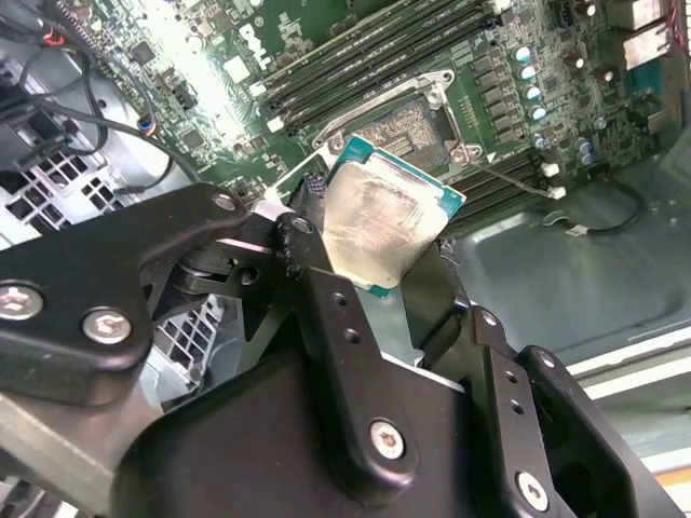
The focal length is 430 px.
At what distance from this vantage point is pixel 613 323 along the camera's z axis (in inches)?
8.68

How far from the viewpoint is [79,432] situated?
55 millimetres

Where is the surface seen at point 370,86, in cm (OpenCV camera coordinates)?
(1.7, -10.8, 27.2)

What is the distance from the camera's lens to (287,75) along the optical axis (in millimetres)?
266

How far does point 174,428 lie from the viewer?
5.6 cm

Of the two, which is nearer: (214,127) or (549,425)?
(549,425)

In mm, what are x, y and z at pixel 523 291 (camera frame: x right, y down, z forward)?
(115, 22, 273)

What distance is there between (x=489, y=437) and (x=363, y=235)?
0.282ft

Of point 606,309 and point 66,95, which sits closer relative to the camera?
point 606,309

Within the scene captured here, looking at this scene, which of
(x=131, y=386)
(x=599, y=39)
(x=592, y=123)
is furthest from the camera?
(x=592, y=123)

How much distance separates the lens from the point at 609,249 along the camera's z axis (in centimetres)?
26.4

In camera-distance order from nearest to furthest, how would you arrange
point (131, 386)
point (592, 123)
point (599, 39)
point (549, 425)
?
point (131, 386) → point (549, 425) → point (599, 39) → point (592, 123)

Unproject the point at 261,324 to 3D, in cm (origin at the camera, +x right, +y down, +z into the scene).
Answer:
(-1.9, 1.6, 10.2)

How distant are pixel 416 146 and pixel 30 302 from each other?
0.266 metres

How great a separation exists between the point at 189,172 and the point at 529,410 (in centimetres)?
27.1

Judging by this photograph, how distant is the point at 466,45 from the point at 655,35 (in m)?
0.100

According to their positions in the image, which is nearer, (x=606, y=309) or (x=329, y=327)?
(x=329, y=327)

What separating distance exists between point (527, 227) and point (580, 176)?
0.052m

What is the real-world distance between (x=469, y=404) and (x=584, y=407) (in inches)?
1.22

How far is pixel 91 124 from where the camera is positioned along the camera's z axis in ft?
0.981

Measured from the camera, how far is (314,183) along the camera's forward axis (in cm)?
14.0

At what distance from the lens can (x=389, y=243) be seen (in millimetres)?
151

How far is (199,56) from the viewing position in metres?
0.264
